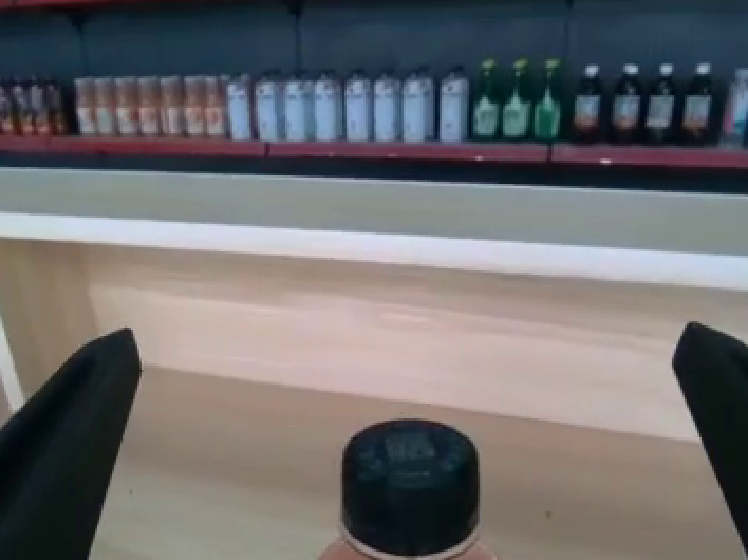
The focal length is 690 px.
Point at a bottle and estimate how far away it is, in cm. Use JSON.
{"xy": [586, 123], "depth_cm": 170.9}
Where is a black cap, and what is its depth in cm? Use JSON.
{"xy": [408, 465], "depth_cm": 17.3}
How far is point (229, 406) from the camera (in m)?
0.548
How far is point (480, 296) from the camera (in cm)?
47.3
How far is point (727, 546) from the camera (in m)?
0.398
